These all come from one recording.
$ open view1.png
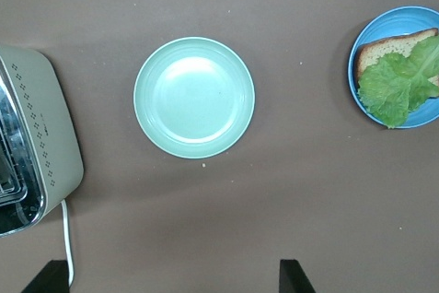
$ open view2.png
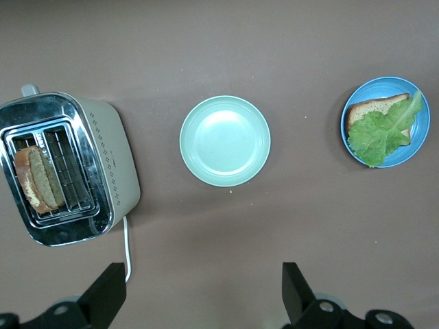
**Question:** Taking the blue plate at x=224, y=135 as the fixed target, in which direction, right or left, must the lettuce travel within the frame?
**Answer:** Left.

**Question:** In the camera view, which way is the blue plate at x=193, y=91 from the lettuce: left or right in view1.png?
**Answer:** Left.

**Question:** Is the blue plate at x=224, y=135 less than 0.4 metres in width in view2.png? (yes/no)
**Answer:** Yes.

